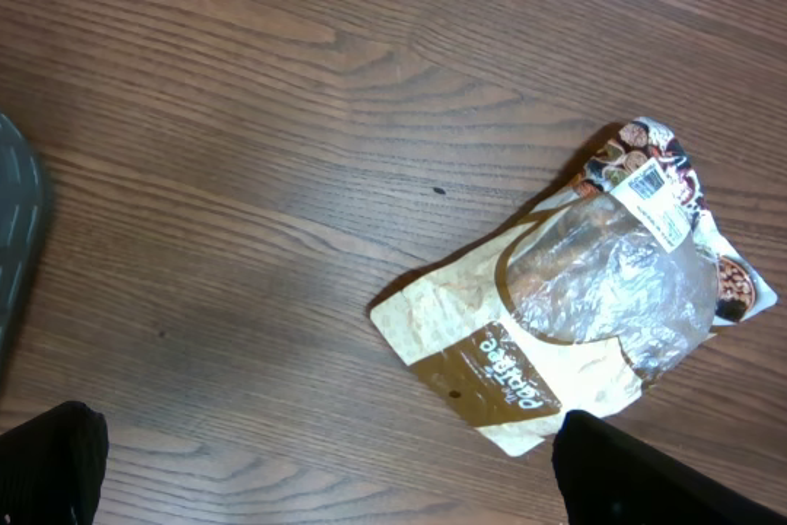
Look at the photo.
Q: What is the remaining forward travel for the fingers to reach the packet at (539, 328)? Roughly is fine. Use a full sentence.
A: The approach-axis offset between the TCP and the packet at (539, 328) is 16 centimeters.
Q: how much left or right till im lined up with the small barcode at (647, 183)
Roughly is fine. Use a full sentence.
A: The lateral offset of the small barcode at (647, 183) from the gripper fingertips is 20 centimeters to the right.
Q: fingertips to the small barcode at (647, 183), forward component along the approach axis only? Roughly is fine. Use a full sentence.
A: Along the tool axis, the small barcode at (647, 183) sits beyond the tool tip by 21 centimeters.
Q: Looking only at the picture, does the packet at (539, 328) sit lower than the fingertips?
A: No.
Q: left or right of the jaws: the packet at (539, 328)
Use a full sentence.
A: The lateral correction needed for the packet at (539, 328) is to the right.
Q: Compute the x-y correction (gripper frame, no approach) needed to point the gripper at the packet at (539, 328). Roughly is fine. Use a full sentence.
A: The alignment correction needed for the packet at (539, 328) in the tool frame is 13 centimeters to the right and 8 centimeters down.
